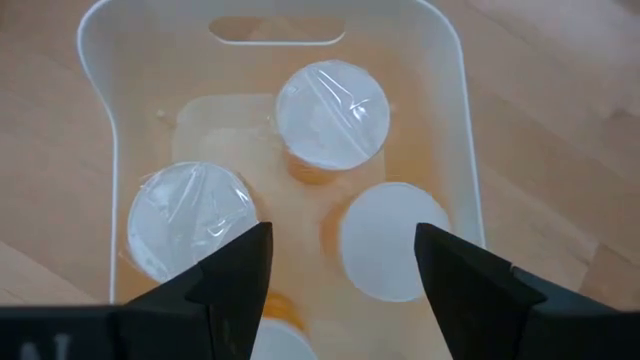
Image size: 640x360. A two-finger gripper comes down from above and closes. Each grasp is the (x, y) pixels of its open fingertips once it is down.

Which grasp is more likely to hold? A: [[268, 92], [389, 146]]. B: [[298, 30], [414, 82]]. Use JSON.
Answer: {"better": "A", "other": "misses"}

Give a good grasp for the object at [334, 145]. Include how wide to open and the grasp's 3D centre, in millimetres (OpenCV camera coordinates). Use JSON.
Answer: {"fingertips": [[232, 107], [412, 138]], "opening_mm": 89, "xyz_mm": [2, -28, 158]}

